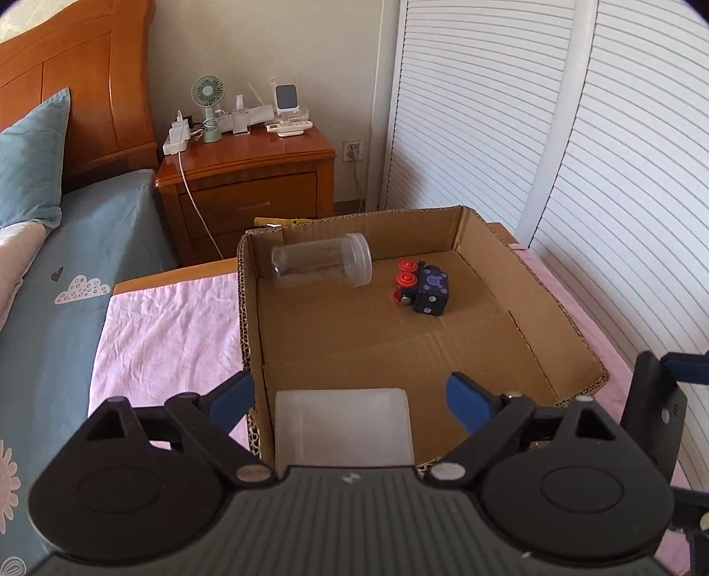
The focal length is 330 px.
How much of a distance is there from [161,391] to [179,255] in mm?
717

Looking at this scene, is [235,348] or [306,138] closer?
[235,348]

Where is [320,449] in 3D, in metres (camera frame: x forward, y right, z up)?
(0.179, -0.018, -0.089)

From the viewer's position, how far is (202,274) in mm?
357

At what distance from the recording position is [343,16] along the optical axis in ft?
2.71

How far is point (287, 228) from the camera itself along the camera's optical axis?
1.021ft

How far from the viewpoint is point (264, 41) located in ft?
2.67

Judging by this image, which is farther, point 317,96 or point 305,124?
point 317,96

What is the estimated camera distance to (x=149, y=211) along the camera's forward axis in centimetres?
67.3

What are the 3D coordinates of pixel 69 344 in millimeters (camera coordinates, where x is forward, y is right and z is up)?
(365, -428, -71)

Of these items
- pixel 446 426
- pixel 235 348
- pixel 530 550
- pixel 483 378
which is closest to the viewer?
pixel 530 550

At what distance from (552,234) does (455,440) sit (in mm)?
524

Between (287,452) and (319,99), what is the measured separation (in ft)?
3.87

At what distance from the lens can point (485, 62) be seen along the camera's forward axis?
602 millimetres

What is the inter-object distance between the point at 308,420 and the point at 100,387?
22.2 centimetres

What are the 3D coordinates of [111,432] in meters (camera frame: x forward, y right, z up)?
(0.071, -0.069, -0.039)

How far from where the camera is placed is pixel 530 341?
0.28 metres

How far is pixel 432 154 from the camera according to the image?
960 millimetres

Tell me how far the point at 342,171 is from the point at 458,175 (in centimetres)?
56.6

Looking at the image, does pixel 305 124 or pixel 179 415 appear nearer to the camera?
pixel 179 415

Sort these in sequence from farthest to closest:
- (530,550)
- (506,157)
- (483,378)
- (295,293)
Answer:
(506,157) > (295,293) > (483,378) > (530,550)

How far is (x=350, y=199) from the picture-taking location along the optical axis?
54.94 inches

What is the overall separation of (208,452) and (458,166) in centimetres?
94.8
